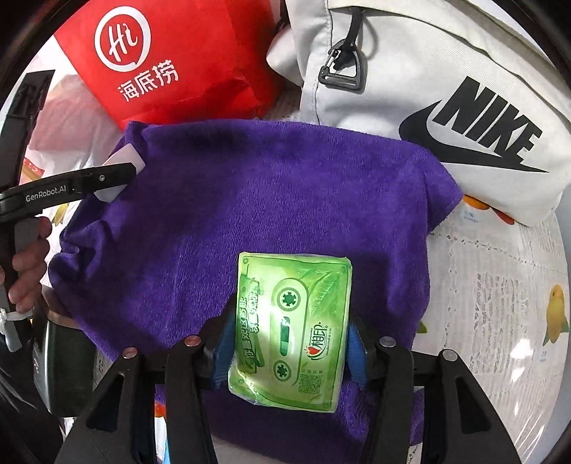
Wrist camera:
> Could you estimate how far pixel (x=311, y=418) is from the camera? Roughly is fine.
10 cm
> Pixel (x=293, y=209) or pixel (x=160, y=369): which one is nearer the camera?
pixel (x=160, y=369)
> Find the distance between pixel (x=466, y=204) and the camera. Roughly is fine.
14 cm
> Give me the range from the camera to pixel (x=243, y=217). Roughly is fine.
16 cm
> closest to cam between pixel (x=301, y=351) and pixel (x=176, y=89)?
pixel (x=301, y=351)
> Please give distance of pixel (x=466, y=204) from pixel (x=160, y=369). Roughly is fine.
23 cm
